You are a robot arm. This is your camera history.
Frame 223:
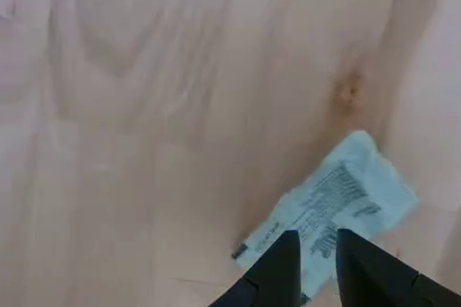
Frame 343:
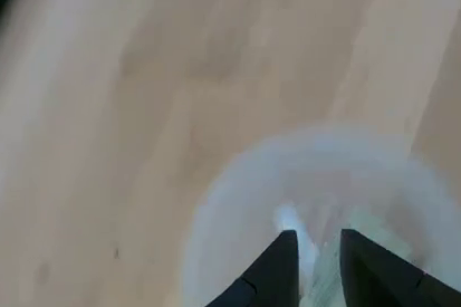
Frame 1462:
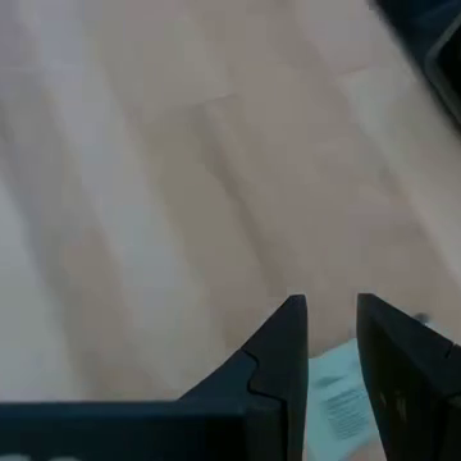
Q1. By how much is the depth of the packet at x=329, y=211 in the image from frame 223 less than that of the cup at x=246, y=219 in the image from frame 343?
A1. 7.4 cm

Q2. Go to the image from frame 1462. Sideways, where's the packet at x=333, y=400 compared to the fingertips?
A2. 0.4 cm right

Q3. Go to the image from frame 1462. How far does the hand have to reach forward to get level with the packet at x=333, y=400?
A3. 1.4 cm

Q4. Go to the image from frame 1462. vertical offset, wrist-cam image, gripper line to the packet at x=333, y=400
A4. 4.3 cm down

